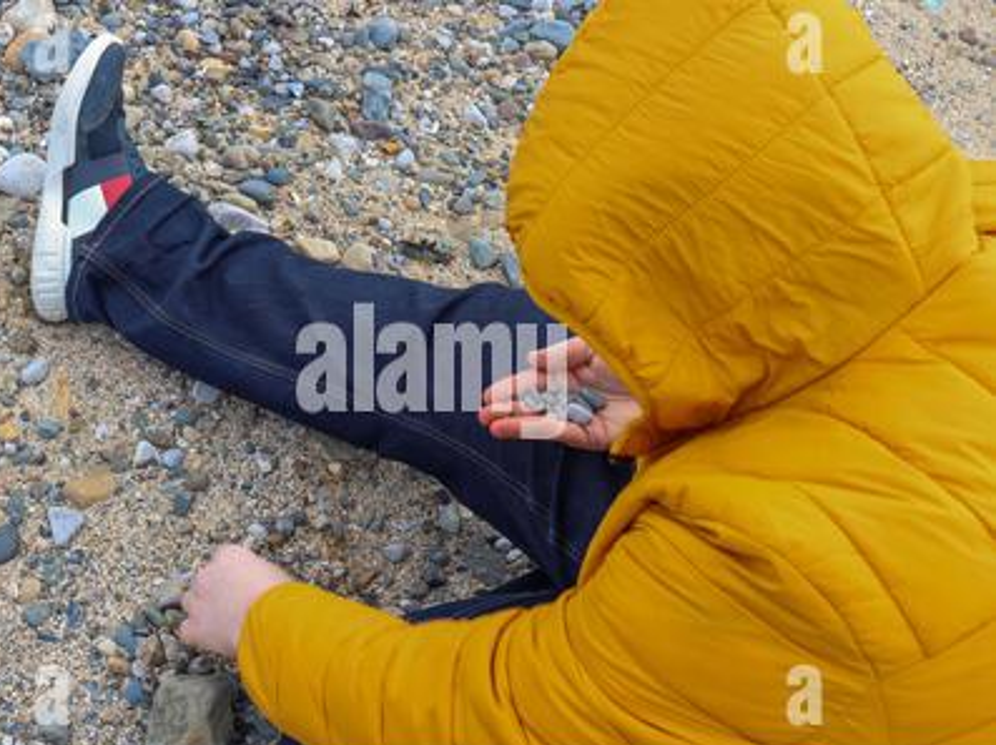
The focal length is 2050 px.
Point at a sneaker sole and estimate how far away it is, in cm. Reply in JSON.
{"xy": [53, 189], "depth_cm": 203.1}
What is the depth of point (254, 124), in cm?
227.7
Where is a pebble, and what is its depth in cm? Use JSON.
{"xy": [191, 713], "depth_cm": 176.5}
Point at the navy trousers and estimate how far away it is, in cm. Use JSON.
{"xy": [264, 362], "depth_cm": 193.3}
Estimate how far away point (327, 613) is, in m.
1.669
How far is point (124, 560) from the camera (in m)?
1.884
